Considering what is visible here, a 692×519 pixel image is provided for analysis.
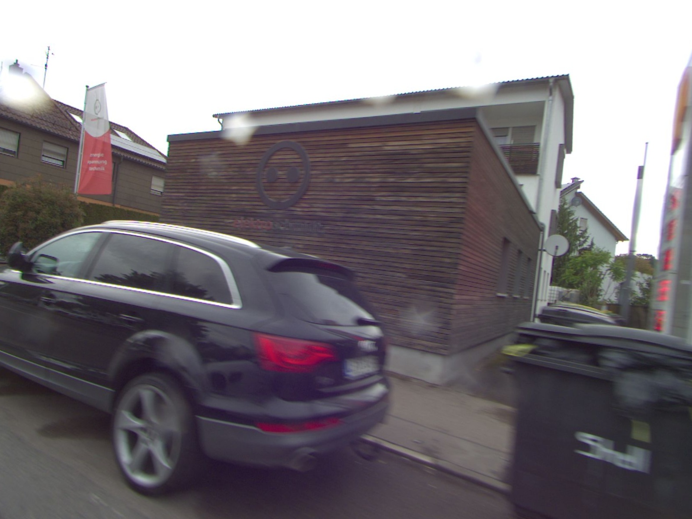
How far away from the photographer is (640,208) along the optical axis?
848 centimetres

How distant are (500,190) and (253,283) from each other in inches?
268

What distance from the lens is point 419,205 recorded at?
21.5ft

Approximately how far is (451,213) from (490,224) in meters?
1.90

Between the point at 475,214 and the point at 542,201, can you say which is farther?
the point at 542,201

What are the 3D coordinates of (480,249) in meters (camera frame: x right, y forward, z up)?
(2.25, 7.31, 0.15)

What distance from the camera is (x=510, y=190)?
30.3ft

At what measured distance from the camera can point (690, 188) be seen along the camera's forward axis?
469 cm

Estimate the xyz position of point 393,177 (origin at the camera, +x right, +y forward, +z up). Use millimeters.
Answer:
(738, 6803, 1235)

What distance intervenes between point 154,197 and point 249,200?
21.4 metres

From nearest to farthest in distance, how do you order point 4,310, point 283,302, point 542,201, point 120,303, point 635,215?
point 283,302
point 120,303
point 4,310
point 635,215
point 542,201

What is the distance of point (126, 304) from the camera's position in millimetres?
2861

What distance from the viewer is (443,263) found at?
6.35 metres

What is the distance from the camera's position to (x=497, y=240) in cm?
858

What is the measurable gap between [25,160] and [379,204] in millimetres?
21347

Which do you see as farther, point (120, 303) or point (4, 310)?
point (4, 310)

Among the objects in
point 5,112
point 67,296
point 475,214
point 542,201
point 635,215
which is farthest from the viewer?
point 5,112

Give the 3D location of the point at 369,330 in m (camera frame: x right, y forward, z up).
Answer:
(0.17, 3.19, -0.51)

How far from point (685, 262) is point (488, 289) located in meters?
3.91

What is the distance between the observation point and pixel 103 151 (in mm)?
15962

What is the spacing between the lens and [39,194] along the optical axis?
14605 millimetres

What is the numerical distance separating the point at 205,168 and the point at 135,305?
6568mm

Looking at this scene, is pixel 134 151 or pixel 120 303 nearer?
pixel 120 303
